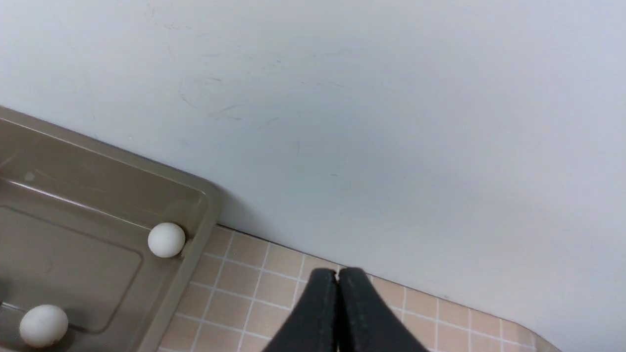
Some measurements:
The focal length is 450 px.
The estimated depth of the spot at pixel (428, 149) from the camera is 401 millimeters.
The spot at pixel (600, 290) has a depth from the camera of 516 millimeters.
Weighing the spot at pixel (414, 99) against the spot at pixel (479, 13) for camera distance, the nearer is the spot at pixel (479, 13).
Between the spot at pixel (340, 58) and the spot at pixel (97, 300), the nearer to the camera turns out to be the spot at pixel (340, 58).
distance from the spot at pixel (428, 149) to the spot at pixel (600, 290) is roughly 303 millimeters
